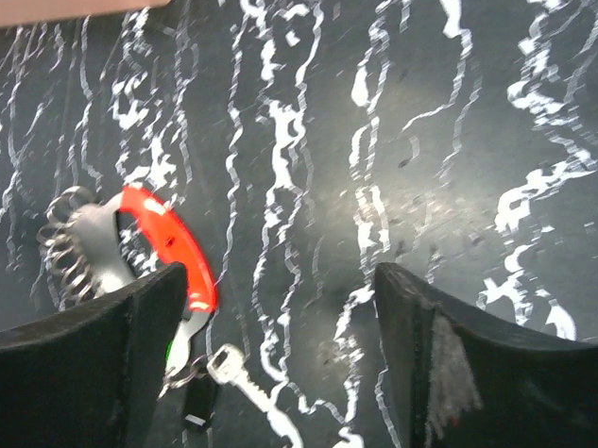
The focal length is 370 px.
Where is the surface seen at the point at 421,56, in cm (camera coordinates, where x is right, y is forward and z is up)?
(8.2, 24.6, 11.2)

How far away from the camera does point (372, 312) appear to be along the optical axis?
0.240 m

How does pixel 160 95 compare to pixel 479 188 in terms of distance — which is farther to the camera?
pixel 160 95

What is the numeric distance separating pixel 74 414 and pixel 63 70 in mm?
334

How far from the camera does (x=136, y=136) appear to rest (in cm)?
29.2

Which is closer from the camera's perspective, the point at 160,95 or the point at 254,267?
the point at 254,267

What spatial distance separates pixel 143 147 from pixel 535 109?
10.82 inches

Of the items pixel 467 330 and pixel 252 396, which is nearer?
pixel 467 330

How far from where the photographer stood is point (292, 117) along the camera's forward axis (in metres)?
0.263

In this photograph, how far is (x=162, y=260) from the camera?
27.5 cm

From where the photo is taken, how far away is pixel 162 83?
0.290m

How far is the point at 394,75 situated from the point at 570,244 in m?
0.151

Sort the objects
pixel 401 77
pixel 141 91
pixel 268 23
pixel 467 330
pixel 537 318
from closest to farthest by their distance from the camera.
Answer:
pixel 467 330, pixel 537 318, pixel 401 77, pixel 268 23, pixel 141 91

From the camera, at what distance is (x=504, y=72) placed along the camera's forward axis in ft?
0.765

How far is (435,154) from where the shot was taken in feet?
0.784

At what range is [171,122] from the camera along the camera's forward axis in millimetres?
285

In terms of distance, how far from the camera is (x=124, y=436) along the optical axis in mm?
91

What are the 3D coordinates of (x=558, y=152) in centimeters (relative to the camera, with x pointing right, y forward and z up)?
(15.7, 22.2, 4.3)

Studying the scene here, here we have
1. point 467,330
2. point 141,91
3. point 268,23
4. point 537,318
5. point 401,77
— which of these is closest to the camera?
point 467,330

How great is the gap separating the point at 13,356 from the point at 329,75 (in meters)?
0.247

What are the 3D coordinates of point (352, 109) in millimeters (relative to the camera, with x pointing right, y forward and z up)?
(37, 254, 78)

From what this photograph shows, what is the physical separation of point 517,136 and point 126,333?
0.785ft
